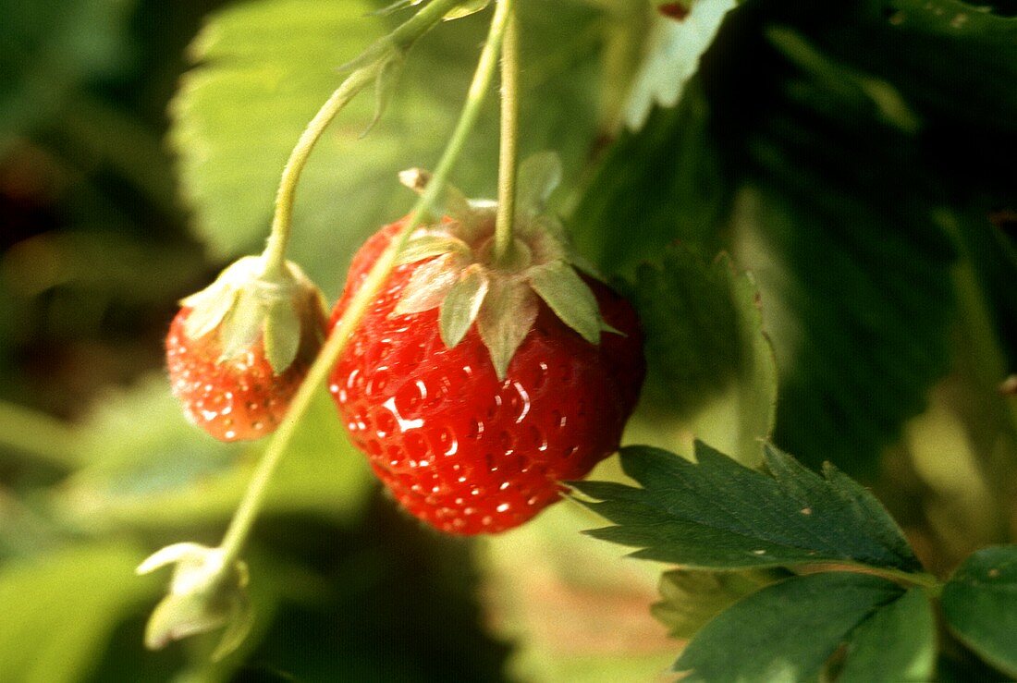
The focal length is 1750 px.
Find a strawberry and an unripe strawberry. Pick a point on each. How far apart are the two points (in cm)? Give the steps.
Strawberry: pixel (485, 371), depth: about 14.3 cm
Unripe strawberry: pixel (245, 347), depth: about 14.7 cm
Gap in the image plane: about 2.0 cm
Depth gap = 14.7 - 14.3 = 0.4 cm
Straight-line distance = sqrt(gap in the image plane^2 + depth gap^2) = sqrt(2.0^2 + 0.4^2) = 2.0 cm
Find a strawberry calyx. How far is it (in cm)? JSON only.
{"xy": [495, 277], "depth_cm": 14.4}
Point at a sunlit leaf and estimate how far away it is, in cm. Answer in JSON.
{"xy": [743, 513], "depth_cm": 13.6}
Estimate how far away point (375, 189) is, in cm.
19.9
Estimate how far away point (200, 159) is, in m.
0.203
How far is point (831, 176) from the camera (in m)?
0.178
